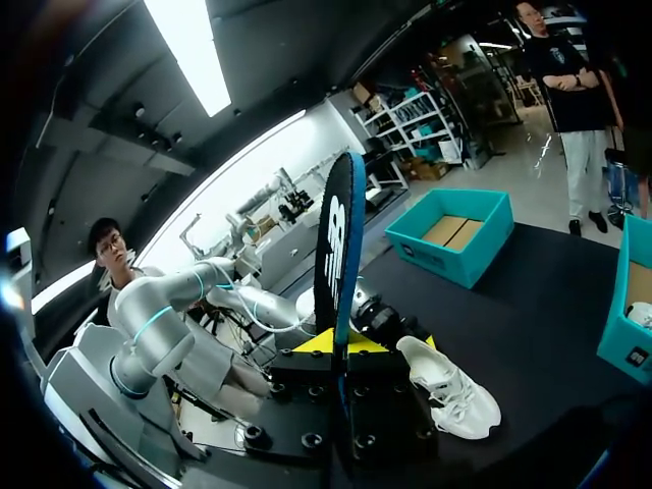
What is the depth value of the surface at (344, 107)? No need to be exact. Say it as you would aloud.
Answer:
Four hundred thirty-three centimetres
Could you estimate how far the surface at (211, 122) is from the camera? No need to be exact. Say it as you would aloud.
Answer:
Three hundred sixteen centimetres
Distance from camera to the shoe located at (449, 391): does it exceed 13 centimetres?
Answer:
Yes
Relative to the surface at (415, 77), how far back does the surface at (257, 151) sit? No need to be exact. Say it as you would aloud.
Answer:
One hundred eighty-one centimetres
The surface at (481, 182) — depth? No need to be exact. Say it as you would aloud.
Answer:
Two hundred thirty-three centimetres
